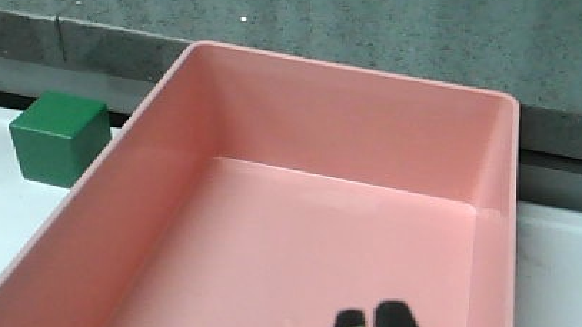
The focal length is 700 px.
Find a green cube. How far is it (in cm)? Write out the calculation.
Position in the image: (60, 133)
Endpoints: (49, 183), (66, 95)
Size in pixels = √((66 - 49)² + (183 - 95)²) = 90 px
True size ≈ 6.7 cm
Depth = focal length × true size / size in pixels = 700 × 6.7 / 90 = 52.1 cm
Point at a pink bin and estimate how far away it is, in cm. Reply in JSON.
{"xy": [276, 192], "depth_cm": 53.8}
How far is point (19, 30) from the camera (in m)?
0.537
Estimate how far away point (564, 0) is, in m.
0.656
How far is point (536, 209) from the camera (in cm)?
56.4
